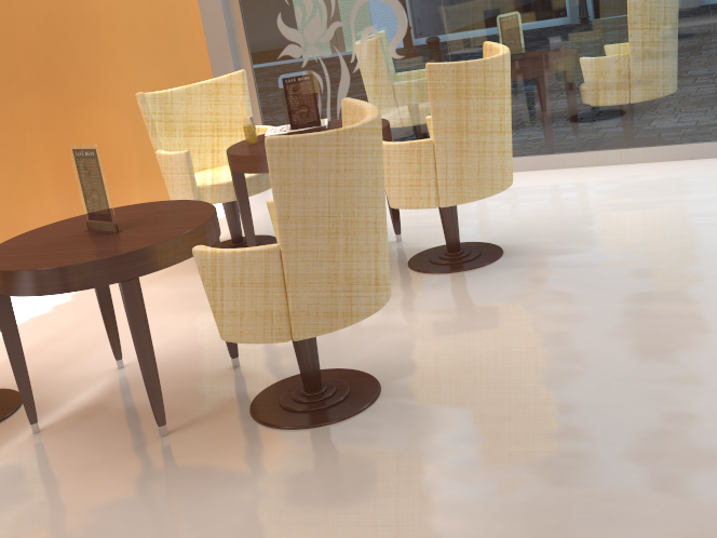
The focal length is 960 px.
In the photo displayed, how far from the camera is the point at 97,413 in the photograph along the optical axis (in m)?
3.67

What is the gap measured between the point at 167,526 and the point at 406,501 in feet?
2.27

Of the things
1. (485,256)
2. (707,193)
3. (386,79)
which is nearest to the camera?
(485,256)

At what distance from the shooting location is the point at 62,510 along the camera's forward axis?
117 inches

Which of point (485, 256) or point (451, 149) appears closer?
point (451, 149)

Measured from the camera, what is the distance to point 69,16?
5.71 meters

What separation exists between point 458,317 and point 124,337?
1.58 m

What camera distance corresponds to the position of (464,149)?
4.32 m

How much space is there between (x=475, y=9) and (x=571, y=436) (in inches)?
156

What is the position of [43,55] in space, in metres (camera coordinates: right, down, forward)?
(-1.85, -1.25, 5.51)

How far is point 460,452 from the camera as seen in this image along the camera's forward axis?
2.94 m

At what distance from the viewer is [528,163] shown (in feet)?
21.0

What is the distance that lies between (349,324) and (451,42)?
371 centimetres

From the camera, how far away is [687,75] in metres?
5.82

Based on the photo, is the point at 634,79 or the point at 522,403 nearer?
the point at 522,403

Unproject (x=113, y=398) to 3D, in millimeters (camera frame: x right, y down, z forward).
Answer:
(-967, 509, 3787)

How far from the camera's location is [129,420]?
3.55 meters

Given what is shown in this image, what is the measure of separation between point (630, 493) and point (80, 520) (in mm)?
1592

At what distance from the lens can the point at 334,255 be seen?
3001 mm

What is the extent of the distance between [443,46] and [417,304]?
2.69m

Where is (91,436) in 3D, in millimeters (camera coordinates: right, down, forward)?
(-967, 606, 3469)

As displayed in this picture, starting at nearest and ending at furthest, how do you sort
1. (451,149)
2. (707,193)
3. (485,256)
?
(451,149) < (485,256) < (707,193)

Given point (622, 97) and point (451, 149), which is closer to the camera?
point (451, 149)
